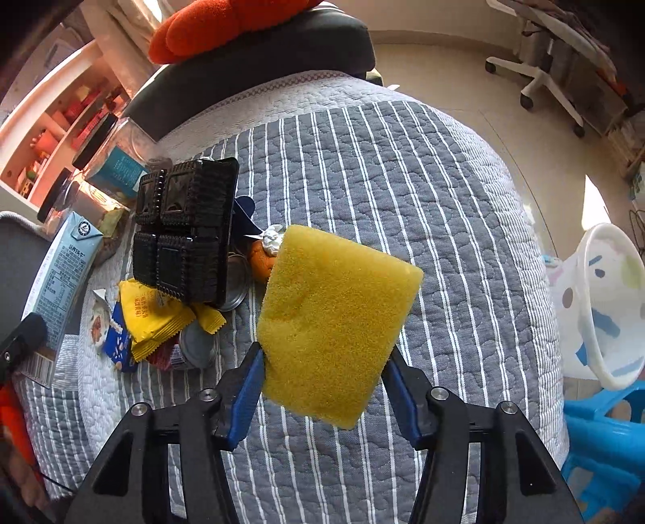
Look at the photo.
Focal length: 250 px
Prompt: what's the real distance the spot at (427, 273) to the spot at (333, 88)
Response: 312 mm

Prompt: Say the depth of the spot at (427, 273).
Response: 201 mm

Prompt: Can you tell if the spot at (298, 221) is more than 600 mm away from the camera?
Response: No

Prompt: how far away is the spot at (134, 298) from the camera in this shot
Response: 203 mm

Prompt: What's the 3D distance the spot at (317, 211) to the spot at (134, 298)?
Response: 213 mm

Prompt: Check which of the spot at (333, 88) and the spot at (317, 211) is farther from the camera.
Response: The spot at (333, 88)

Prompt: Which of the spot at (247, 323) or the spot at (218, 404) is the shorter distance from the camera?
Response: The spot at (218, 404)

